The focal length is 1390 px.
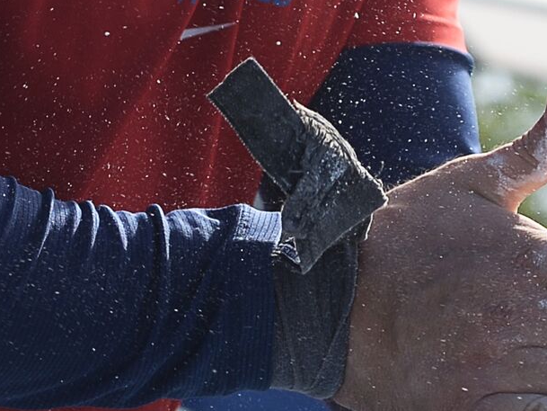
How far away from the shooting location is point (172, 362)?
106 centimetres

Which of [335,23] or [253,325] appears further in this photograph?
[335,23]

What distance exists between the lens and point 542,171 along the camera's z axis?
1.05 m

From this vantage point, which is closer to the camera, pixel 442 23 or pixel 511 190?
pixel 511 190

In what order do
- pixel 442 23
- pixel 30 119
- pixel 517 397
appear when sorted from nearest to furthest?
pixel 517 397
pixel 30 119
pixel 442 23

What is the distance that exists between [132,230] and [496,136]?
473 millimetres

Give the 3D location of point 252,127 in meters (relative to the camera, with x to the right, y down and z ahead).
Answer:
(-0.02, -0.06, 1.05)

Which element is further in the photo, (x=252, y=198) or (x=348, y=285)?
(x=252, y=198)

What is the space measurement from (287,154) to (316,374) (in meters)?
0.17

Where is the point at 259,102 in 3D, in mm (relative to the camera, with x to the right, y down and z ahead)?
(-11, -77, 1042)

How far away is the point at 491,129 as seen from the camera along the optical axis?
142cm

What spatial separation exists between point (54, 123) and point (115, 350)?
9.8 inches

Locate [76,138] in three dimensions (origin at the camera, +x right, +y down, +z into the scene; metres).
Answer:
(-0.17, -0.06, 1.21)

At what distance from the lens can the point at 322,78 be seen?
1393 millimetres

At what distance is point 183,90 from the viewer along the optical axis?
1.27 metres

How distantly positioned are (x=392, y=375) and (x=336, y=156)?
17 cm

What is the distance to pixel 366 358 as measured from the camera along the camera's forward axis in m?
1.07

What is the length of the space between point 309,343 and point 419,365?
3.4 inches

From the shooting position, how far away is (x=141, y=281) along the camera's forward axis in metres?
1.03

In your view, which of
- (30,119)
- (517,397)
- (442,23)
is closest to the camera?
(517,397)

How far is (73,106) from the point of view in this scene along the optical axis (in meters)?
1.19

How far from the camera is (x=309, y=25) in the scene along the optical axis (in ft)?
4.40

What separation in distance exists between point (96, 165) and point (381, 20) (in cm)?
36
